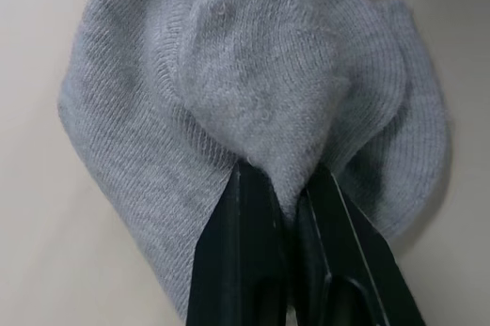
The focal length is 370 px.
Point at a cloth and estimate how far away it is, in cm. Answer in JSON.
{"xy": [226, 54], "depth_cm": 7.9}
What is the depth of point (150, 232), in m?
0.101
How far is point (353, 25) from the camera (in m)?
0.098
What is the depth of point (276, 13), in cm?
7.7
